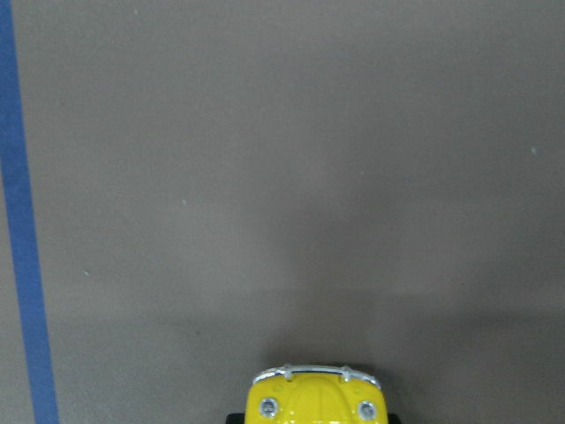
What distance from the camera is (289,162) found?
0.484 ft

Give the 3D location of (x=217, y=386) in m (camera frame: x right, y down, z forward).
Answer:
(-0.026, 0.070, 0.166)

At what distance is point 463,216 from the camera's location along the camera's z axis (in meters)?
0.151

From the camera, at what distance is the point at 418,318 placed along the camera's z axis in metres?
0.159

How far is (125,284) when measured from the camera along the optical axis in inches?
6.21

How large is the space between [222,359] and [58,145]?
0.334 feet

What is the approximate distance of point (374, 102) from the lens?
5.62 inches

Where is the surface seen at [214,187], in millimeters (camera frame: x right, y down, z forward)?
(-25, -10, 150)

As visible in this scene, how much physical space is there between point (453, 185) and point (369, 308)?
2.20 inches

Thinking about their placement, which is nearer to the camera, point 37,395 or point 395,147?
point 395,147

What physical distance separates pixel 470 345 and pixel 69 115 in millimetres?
174

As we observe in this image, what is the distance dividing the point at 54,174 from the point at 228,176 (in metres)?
0.064

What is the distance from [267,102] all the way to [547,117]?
98 mm

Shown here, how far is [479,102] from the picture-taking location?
14.2cm

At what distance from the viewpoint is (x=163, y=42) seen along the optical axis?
0.458 ft

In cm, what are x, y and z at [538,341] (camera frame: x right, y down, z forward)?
(10.1, 5.0, 16.1)

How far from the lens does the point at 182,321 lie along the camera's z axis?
0.161 m

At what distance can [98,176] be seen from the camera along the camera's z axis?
14.9 centimetres

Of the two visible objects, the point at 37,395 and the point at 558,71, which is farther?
the point at 37,395

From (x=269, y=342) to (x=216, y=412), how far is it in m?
0.038
